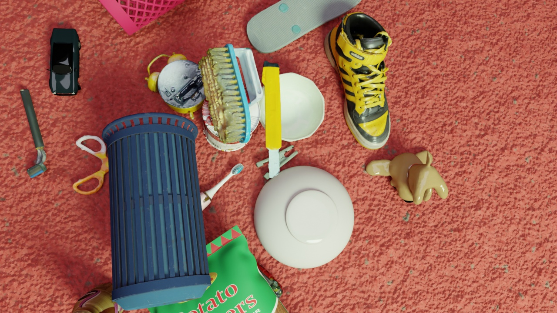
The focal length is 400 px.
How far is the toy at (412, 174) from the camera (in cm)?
69.5
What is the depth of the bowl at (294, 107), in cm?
69.0
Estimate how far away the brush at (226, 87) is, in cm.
56.3
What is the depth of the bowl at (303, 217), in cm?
67.0
